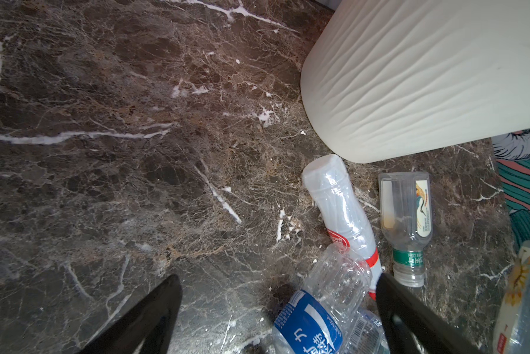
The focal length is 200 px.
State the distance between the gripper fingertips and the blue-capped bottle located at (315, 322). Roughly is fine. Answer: Roughly 6in.
